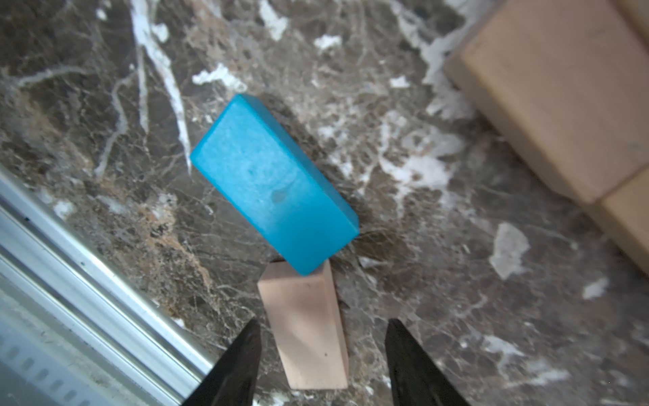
How far apart are the jaw tips and the blue end block at (246, 155) (meters)? That's about 0.073 m.
How far apart are the jaw tips and the tan block at (301, 302) (meters)? That's about 0.016 m.
